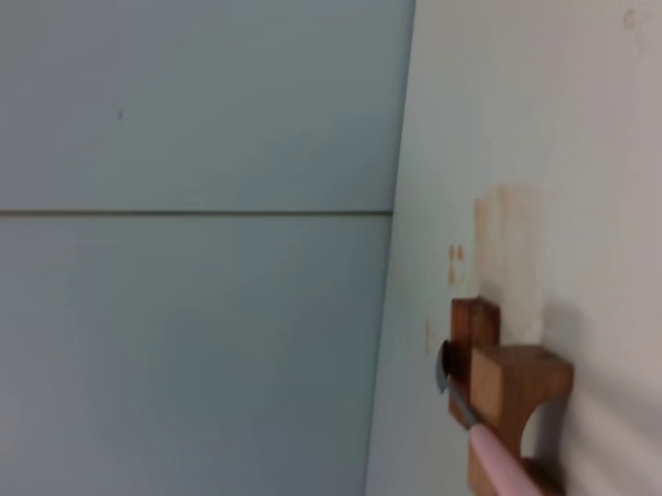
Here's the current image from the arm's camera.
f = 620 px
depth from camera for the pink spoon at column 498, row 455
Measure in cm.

22.0 cm.

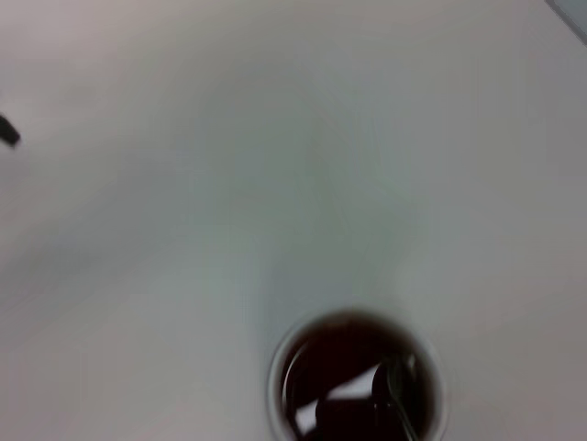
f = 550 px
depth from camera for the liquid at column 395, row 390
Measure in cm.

32.2 cm.

